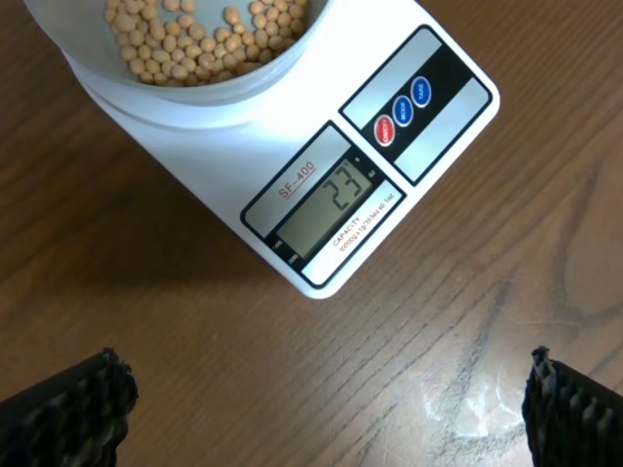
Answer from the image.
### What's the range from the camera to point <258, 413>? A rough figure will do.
22 centimetres.

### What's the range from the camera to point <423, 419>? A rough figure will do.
22 centimetres.

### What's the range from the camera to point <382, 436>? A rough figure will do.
22 centimetres.

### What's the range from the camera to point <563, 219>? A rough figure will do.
23 centimetres.

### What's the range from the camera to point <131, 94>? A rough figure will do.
19 centimetres.

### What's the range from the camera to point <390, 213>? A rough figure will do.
22 centimetres.

